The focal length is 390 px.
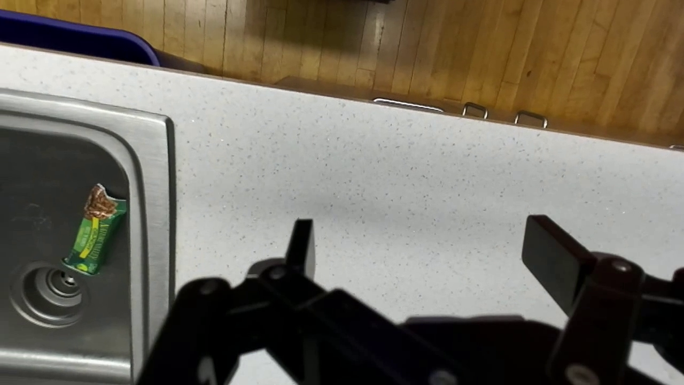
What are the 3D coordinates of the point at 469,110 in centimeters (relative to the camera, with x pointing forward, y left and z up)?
(128.4, -40.9, 25.4)

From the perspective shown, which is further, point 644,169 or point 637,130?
point 637,130

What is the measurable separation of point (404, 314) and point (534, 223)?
36.1 cm

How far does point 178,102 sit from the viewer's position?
38.7cm

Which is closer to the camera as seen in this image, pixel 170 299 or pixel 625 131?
pixel 170 299

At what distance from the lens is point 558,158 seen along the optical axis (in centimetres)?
42.9

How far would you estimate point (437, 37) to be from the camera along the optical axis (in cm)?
120.7

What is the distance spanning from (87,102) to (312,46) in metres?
0.903

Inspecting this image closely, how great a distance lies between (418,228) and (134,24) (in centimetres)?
114.1

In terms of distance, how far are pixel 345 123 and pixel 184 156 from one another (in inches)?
6.74

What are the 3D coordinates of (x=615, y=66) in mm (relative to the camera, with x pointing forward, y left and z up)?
(1266, -875, 394)

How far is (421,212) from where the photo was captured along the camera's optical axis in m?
0.440

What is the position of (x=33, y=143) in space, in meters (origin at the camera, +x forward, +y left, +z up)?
(0.518, 0.414, 0.059)

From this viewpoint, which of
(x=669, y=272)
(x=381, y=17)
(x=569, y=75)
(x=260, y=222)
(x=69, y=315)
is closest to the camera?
(x=260, y=222)

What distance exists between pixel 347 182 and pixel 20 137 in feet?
1.459

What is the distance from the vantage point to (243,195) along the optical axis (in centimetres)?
42.2

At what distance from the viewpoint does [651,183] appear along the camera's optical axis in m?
0.446

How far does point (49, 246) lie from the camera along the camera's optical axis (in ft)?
1.864

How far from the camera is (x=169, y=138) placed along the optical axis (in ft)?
1.298

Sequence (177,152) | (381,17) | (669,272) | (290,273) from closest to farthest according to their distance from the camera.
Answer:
(290,273)
(177,152)
(669,272)
(381,17)

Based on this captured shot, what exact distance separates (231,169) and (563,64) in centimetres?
123.6

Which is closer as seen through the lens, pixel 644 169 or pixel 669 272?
pixel 644 169

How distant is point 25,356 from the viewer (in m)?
0.607
